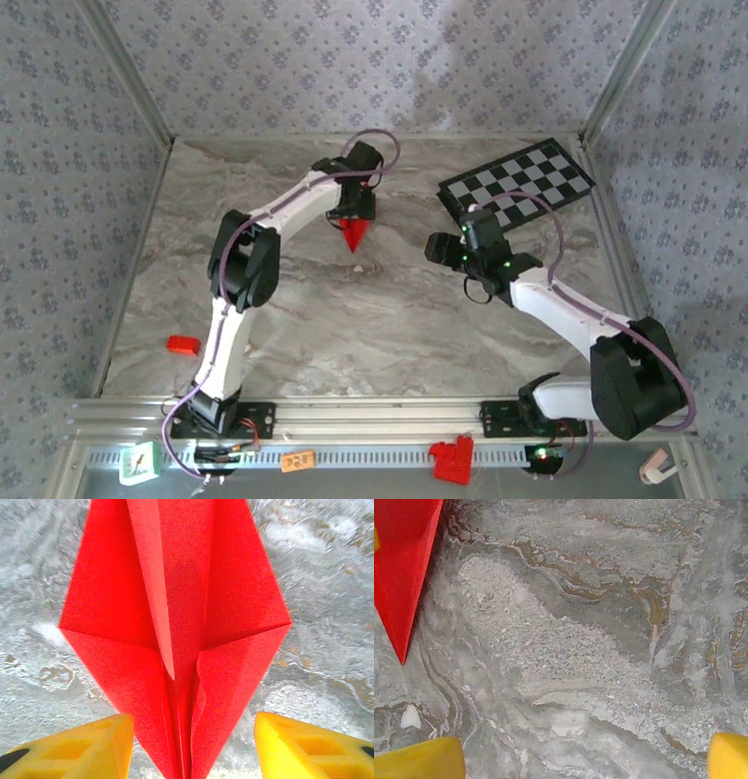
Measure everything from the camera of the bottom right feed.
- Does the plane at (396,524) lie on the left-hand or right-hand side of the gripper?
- Left.
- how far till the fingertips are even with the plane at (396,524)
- 21.8 centimeters.
